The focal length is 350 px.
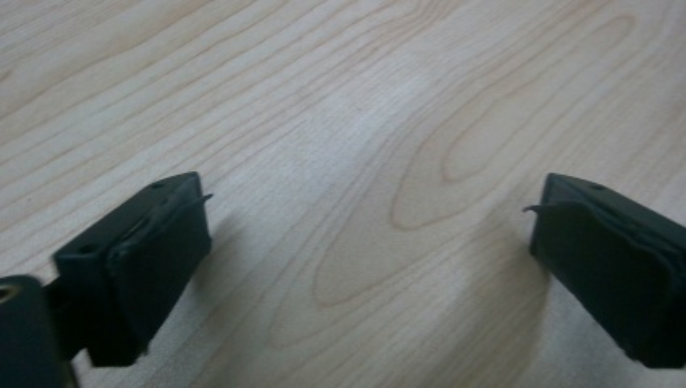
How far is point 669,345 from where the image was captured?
59 millimetres

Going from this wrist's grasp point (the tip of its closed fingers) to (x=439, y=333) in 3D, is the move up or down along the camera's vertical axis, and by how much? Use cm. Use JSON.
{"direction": "down", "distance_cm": 3.0}

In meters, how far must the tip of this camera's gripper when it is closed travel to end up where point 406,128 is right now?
0.030

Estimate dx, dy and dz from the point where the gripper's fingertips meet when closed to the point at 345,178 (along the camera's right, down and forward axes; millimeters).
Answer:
(-9, -11, -6)

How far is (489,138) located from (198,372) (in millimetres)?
108

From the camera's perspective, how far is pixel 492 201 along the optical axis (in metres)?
0.105

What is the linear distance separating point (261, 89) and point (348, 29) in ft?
0.135

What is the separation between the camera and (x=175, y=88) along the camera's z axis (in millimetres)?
116

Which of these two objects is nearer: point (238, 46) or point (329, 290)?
point (329, 290)

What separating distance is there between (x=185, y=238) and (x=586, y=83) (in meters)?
0.138

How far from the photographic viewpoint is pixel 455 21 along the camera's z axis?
0.132 metres

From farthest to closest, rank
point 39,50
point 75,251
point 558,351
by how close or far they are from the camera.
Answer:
point 39,50, point 558,351, point 75,251

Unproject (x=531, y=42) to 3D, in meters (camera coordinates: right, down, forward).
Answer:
(0.070, -0.056, 0.129)

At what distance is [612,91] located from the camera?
121 millimetres

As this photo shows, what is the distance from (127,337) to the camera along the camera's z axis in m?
0.060

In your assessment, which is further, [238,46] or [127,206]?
[238,46]

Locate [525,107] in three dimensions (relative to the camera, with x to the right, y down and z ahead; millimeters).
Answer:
(62, -29, 117)

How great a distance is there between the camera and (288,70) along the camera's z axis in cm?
12.2

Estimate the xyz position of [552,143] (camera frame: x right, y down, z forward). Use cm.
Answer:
(6.8, -1.6, 11.3)

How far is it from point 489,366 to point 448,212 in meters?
0.042

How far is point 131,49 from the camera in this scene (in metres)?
0.122

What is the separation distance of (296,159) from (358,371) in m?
0.062

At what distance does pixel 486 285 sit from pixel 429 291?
0.016m

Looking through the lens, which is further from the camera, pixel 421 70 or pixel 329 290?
pixel 421 70

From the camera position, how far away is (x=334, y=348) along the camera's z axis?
0.089 m

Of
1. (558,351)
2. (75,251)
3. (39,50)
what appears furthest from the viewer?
(39,50)

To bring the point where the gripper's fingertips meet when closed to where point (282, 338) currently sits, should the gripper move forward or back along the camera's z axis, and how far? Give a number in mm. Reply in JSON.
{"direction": "back", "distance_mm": 23}
